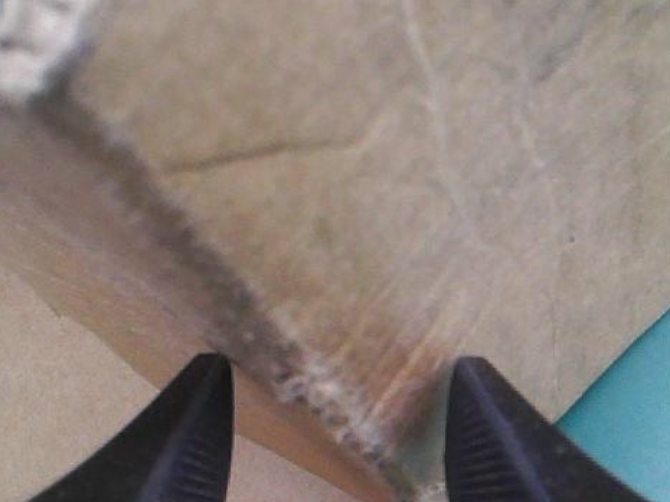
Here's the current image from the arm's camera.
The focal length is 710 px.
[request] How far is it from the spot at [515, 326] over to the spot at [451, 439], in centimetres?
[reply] 3.2 centimetres
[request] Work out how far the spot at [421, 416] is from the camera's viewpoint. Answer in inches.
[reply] 5.1 inches
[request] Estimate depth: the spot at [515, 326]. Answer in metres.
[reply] 0.139 metres
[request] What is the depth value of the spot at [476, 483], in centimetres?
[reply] 10.2 centimetres
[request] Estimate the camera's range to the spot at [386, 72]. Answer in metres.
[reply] 0.083 metres
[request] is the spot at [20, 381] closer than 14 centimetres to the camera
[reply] no
